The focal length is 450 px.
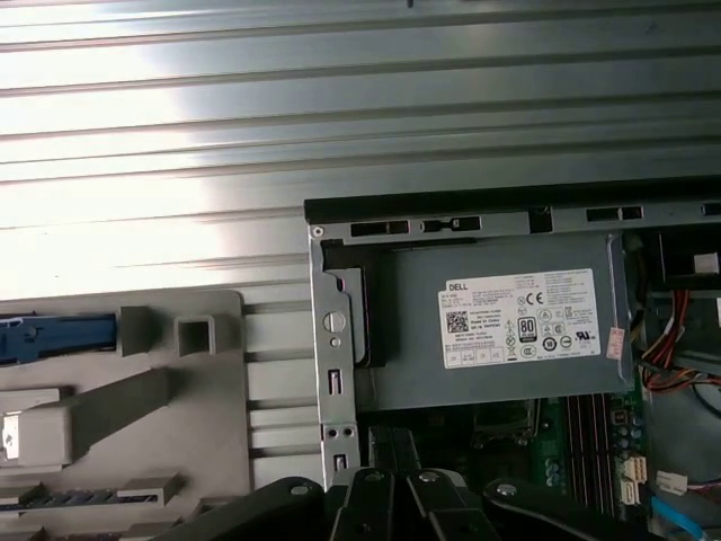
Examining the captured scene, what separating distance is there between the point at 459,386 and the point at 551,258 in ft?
0.253

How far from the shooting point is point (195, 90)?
0.382m

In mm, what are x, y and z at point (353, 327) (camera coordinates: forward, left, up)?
(203, 3, -23)

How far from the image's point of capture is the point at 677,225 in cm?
21.2

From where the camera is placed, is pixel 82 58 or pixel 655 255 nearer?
pixel 655 255

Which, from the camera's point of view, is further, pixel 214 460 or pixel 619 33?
pixel 619 33

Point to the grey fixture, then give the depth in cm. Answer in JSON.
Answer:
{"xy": [215, 395], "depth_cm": 36.6}

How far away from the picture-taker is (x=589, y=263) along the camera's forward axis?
21.9 cm

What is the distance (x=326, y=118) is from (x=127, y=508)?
0.364m

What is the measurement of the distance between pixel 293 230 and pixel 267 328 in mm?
85

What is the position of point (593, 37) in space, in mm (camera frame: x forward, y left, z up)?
(388, -205, 210)

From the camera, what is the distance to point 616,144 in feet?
1.261

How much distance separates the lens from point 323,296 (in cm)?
20.2

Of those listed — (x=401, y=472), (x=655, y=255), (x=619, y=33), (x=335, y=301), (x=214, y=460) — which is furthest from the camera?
(x=619, y=33)

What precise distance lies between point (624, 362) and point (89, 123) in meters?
0.435

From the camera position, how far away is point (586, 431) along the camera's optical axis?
0.350 m

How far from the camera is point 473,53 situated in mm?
386

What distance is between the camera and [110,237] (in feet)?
1.234
